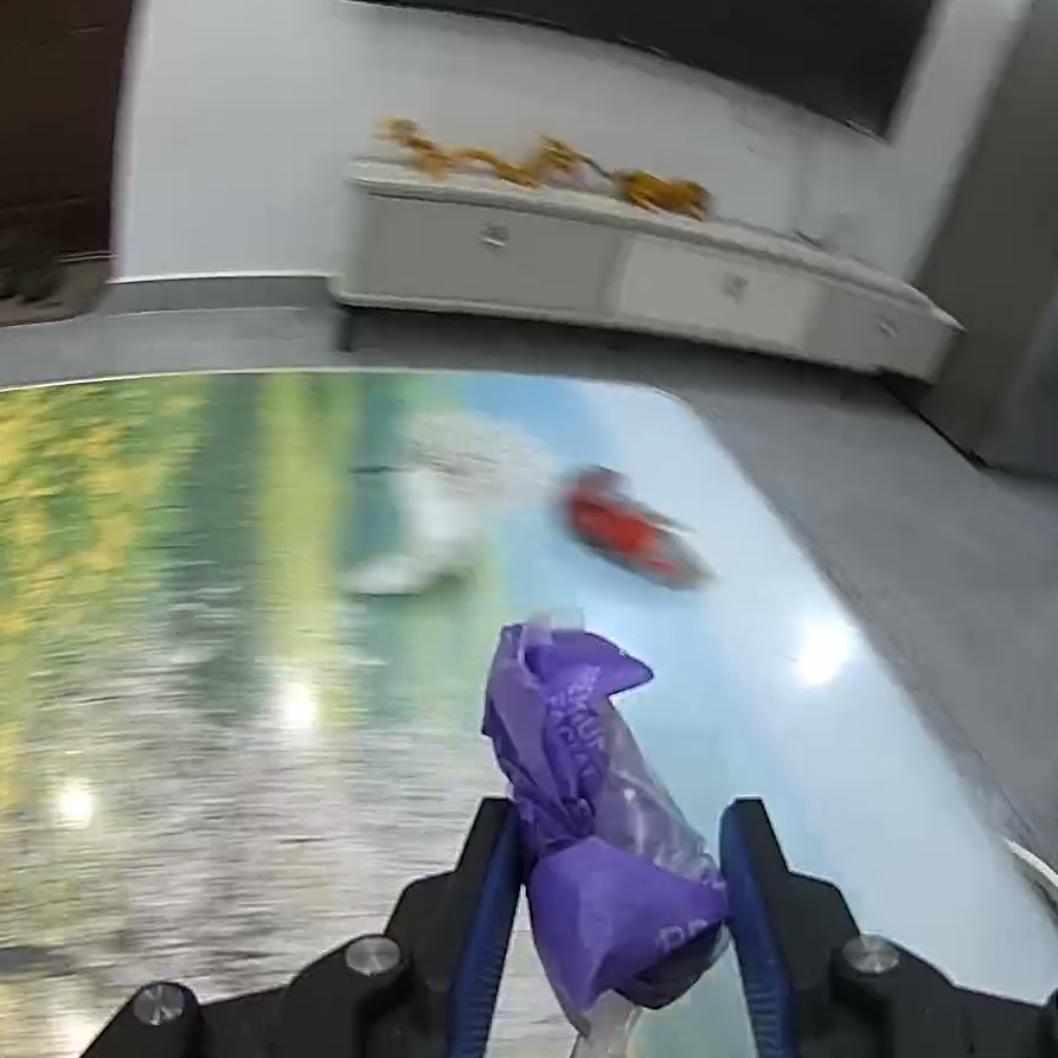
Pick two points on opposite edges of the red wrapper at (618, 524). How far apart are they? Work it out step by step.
Real size: about 8.9 cm
Endpoints: (565, 479), (691, 587)
Size in pixels = sqrt((691 - 565)^2 + (587 - 479)^2) = 166 px
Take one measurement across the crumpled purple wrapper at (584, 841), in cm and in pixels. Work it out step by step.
Real size: about 2.5 cm
Endpoints: (526, 858), (683, 815)
Size in pixels = sqrt((683 - 526)^2 + (858 - 815)^2) = 163 px
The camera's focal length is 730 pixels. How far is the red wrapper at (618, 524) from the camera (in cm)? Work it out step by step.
Distance = focal length * real size / size in pixels = 730 * 8.9 / 166 = 39.1 cm
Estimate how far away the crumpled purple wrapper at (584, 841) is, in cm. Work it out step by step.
Distance = focal length * real size / size in pixels = 730 * 2.5 / 163 = 11.2 cm
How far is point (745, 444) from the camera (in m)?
1.657
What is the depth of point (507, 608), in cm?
33.3
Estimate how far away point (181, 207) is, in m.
1.322
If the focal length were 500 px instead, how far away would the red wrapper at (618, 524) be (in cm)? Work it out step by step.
Distance = focal length * real size / size in pixels = 500 * 8.9 / 166 = 26.8 cm
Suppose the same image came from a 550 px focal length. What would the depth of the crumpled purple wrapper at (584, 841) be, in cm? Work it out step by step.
Distance = focal length * real size / size in pixels = 550 * 2.5 / 163 = 8.4 cm
